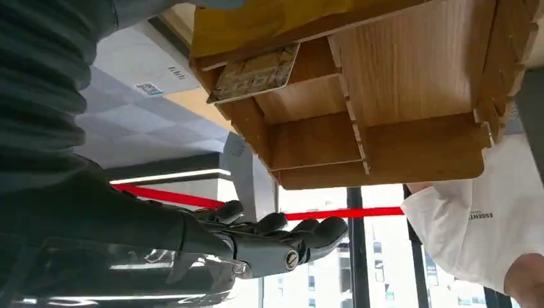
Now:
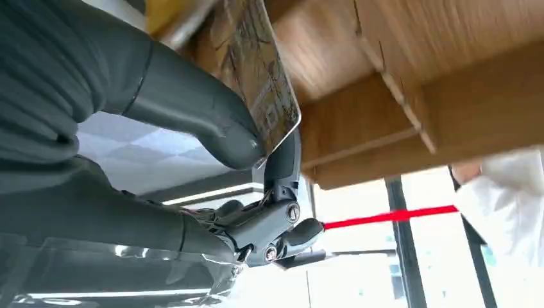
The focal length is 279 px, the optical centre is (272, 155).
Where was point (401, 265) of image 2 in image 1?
[351, 258]
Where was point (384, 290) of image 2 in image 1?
[332, 283]
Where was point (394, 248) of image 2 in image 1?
[347, 242]
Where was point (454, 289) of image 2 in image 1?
[394, 283]
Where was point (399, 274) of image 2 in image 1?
[348, 267]
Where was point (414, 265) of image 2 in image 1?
[362, 259]
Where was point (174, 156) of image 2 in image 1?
[141, 134]
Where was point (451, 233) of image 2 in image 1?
[399, 233]
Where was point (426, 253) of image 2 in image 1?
[374, 249]
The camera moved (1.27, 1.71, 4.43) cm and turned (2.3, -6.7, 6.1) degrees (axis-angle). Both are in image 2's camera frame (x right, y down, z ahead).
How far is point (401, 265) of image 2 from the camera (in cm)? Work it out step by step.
Same point in image 1: (351, 258)
Lens distortion: small
Corrected for the turn = (351, 258) rotated by (-2.3, 6.7, -6.1) degrees = (401, 264)
Disparity in y = 264 − 265 = -1 px, too small to triangulate
Depth by eye ≈ 308.8 cm
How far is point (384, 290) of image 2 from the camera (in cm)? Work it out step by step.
Same point in image 1: (332, 283)
Lens distortion: small
Corrected for the turn = (332, 283) rotated by (-2.3, 6.7, -6.1) degrees = (384, 292)
Disparity in y = 292 − 290 = 2 px, too small to triangulate
Depth by eye ≈ 332.4 cm
